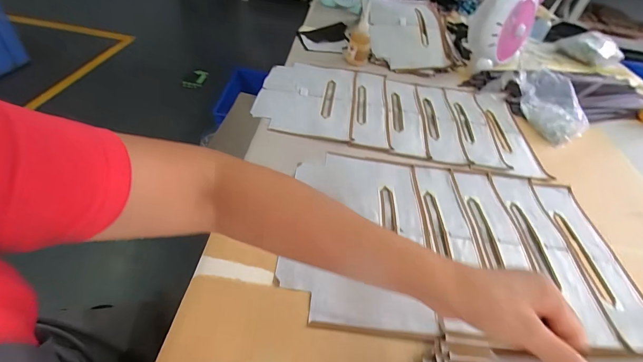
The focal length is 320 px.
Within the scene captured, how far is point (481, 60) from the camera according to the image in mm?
1005

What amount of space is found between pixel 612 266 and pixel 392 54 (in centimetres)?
81.2

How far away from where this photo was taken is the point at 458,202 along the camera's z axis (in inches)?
23.65

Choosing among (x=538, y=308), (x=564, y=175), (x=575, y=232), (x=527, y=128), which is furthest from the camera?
(x=527, y=128)

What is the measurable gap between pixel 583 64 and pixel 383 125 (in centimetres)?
89.9

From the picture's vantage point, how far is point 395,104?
2.687ft

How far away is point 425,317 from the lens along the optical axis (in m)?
0.427

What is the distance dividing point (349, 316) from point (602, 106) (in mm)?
1003

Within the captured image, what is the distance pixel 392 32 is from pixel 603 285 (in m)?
0.840

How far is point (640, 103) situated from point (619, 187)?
46.4cm

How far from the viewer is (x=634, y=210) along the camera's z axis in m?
0.656

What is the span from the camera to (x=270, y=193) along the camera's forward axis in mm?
276

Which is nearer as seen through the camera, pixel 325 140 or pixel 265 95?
pixel 325 140

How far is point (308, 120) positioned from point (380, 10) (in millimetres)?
506

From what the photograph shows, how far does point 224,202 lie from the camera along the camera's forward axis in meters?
0.271

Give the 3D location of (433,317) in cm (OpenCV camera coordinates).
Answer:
(15.0, 18.3, 42.6)

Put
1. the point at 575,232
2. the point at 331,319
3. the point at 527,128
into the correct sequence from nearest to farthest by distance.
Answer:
1. the point at 331,319
2. the point at 575,232
3. the point at 527,128

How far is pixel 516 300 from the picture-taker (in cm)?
24.5

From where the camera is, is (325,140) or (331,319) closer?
(331,319)

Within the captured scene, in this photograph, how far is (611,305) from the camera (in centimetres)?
48.3

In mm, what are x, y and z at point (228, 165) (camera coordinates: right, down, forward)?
(-82, -13, 281)

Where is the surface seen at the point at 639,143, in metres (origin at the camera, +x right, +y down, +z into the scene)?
(0.859, -0.102, 0.859)

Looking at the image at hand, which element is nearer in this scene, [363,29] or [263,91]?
[263,91]
